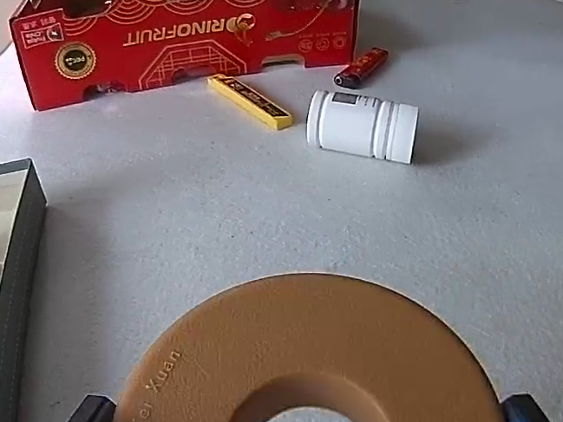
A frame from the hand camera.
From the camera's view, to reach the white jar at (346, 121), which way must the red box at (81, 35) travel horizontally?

right

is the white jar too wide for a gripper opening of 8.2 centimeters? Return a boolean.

false

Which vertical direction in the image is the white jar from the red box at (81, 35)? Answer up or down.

down

